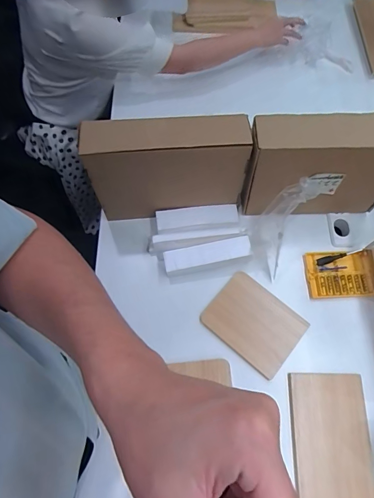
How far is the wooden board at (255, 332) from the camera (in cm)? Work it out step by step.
Edges: (216, 294), (290, 353)
Physical size ~ 21.5 cm
Size in the image = sqrt((290 - 216)**2 + (353 - 294)**2) = 95 px
Focal length ~ 360 px
Distance from the camera = focal length * physical size / size in the image = 360 * 21.5 / 95 = 81.5 cm
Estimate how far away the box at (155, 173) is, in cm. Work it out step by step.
Edges: (79, 153), (252, 146)
Physical size ~ 37.4 cm
Size in the image = sqrt((252 - 79)**2 + (153 - 146)**2) = 173 px
Distance from the camera = focal length * physical size / size in the image = 360 * 37.4 / 173 = 77.8 cm
